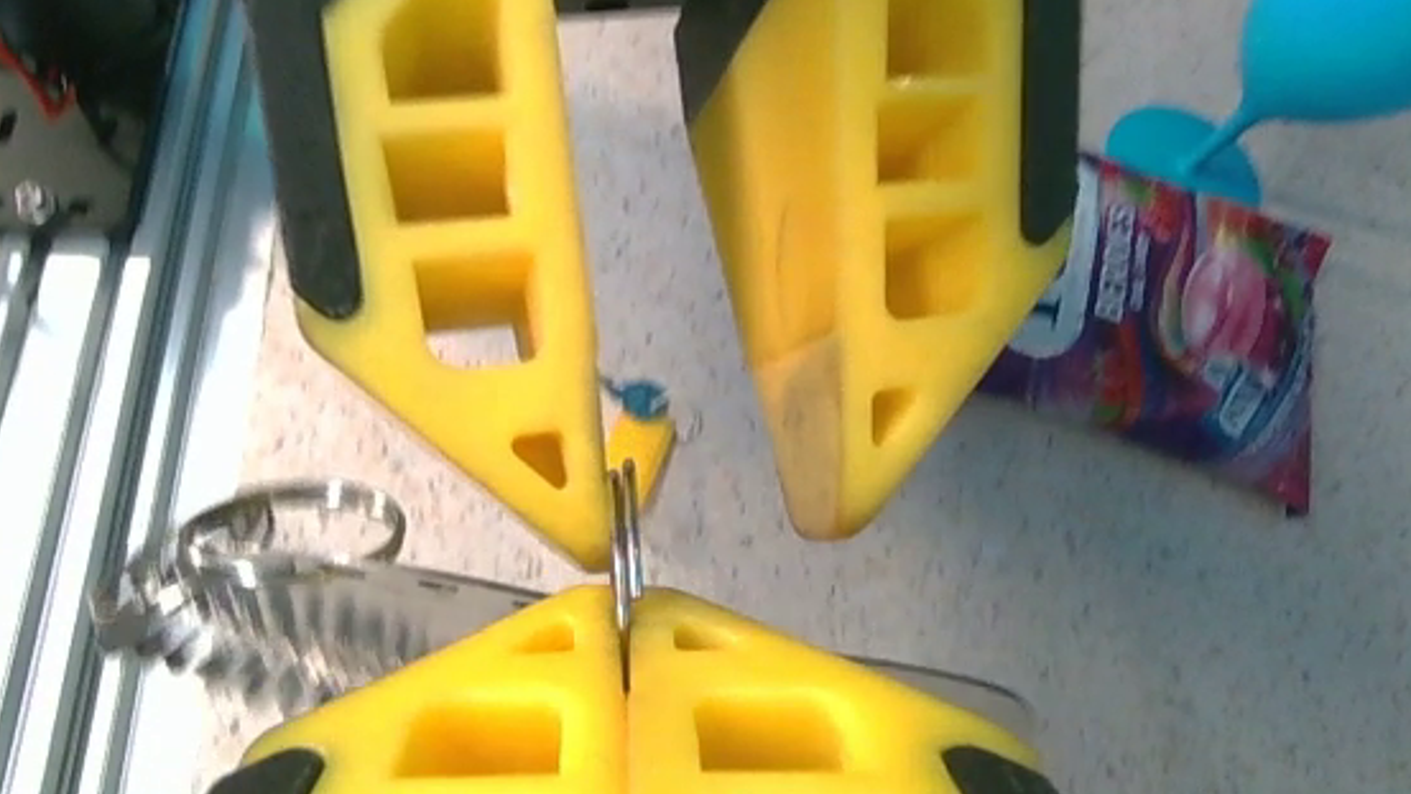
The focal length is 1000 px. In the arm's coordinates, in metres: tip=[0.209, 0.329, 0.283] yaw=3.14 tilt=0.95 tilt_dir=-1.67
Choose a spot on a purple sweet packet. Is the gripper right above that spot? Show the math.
Purple sweet packet: at (1167, 340)
Going straight down, the gripper lands at: (517, 745)
Gap right in the image ≈ 0.249 m
Gap up in the image ≈ 0.141 m
Image right, in the arm's axes = (cos(yaw), sin(yaw)) = (cos(3.14), sin(3.14)) = (-1.000, 0.002)
Image up, in the arm's axes = (-sin(yaw), cos(yaw)) = (-0.002, -1.000)
Move = gap right × image right + gap up × image up = 0.249 × (-1.000, 0.002) + 0.141 × (-0.002, -1.000) = (-0.249, -0.141) m
New position = tip + move = (0.209, 0.329) + (-0.249, -0.141) = (-0.040, 0.188) m
Distance to move = √((-0.249)² + (-0.141)²) = 0.286 m
Lined up (within 0.02 m)? 0.286 ≥ 0.02, so no
